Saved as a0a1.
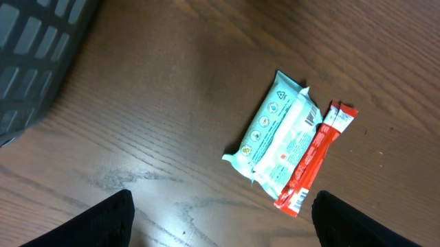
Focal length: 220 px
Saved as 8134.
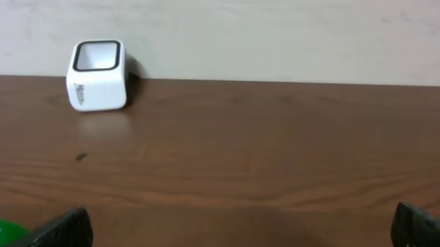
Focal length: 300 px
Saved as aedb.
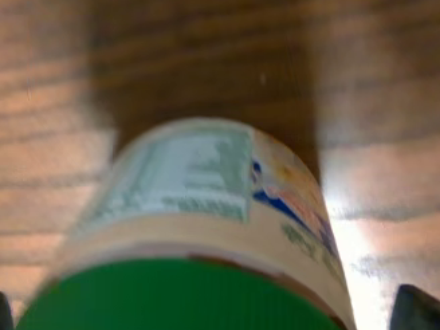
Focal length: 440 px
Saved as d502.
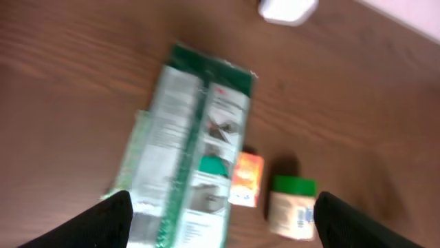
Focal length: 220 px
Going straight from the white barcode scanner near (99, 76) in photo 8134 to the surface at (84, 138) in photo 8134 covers 10.6 cm.
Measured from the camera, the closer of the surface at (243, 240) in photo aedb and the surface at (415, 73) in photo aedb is the surface at (243, 240) in photo aedb.
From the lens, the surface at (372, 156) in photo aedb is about 12.4 cm away.
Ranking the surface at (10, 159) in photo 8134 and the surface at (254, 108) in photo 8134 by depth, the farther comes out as the surface at (254, 108) in photo 8134.
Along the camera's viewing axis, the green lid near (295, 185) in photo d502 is 31.9 cm out.
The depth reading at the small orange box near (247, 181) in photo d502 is 32.8 cm.
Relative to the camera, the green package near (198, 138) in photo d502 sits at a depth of 30.1 cm.
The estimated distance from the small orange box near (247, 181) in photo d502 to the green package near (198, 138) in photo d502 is 9.7 cm.
